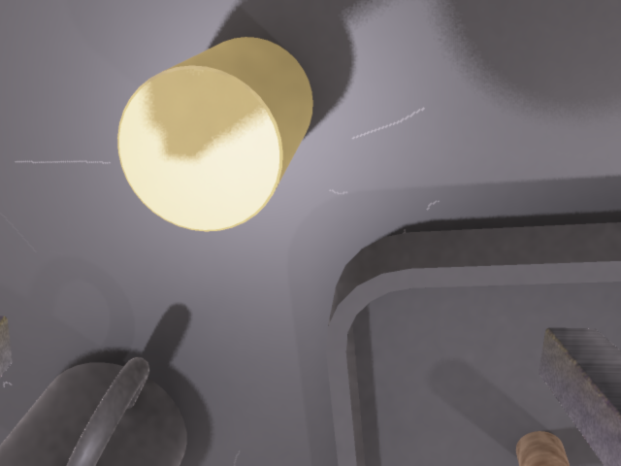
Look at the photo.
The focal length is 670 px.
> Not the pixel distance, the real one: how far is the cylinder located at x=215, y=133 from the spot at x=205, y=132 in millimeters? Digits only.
3
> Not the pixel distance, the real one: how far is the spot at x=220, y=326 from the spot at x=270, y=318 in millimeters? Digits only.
24
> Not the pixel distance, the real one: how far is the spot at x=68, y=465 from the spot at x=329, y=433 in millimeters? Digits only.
123
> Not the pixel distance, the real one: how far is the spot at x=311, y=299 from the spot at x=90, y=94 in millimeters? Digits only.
126
